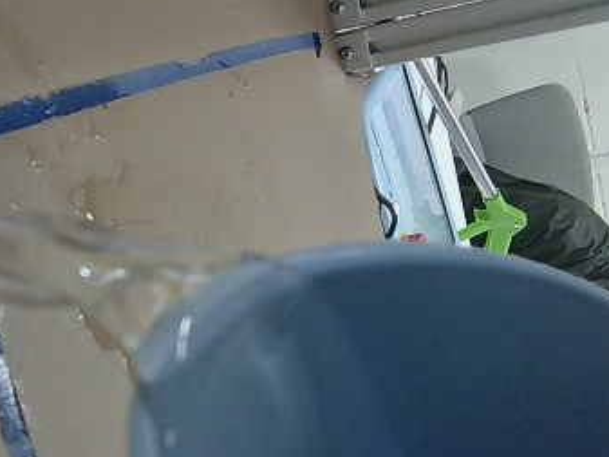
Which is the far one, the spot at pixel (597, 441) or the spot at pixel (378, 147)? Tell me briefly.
The spot at pixel (378, 147), I'd say.
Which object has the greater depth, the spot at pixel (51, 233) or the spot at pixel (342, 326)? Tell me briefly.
Looks like the spot at pixel (51, 233).
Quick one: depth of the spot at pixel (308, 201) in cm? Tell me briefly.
52.6 cm.
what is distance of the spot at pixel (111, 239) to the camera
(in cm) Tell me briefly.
About 33.1 cm from the camera.
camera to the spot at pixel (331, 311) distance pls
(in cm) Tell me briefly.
About 15.6 cm.
